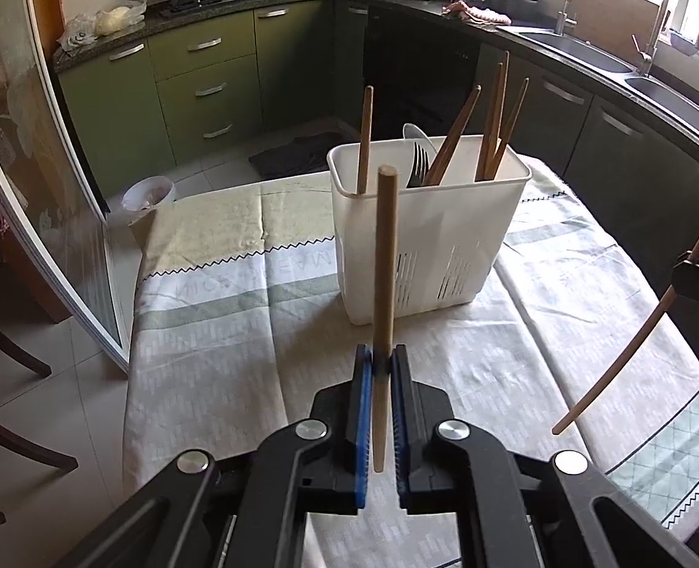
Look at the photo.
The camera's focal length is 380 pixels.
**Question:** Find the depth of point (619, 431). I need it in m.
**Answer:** 0.265 metres

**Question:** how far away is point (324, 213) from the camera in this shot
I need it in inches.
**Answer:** 17.6 inches

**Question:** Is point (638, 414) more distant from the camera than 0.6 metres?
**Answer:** no

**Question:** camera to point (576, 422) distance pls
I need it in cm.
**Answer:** 27.8 centimetres

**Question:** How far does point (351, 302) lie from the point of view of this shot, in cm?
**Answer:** 31.9 centimetres

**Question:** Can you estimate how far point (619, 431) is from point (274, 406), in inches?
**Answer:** 12.4 inches

